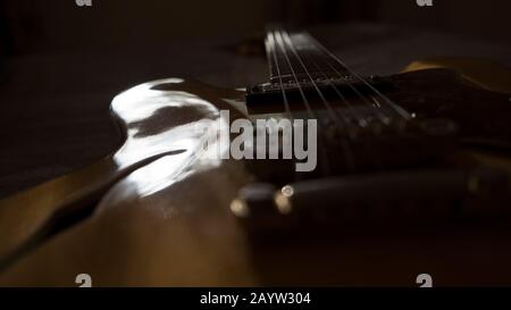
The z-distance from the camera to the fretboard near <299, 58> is 47.3 cm.
